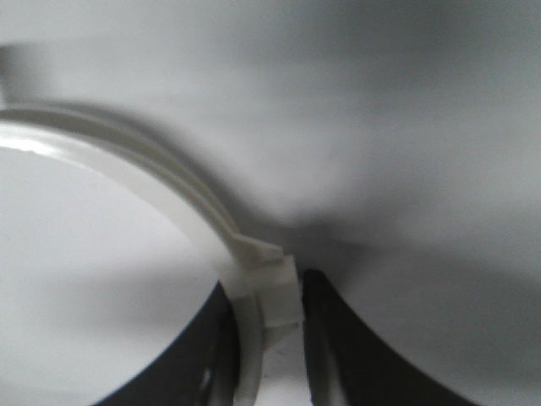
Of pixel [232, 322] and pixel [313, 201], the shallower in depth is pixel [232, 322].
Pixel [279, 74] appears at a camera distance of 11 centimeters.
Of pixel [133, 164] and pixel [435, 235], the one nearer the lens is pixel [133, 164].
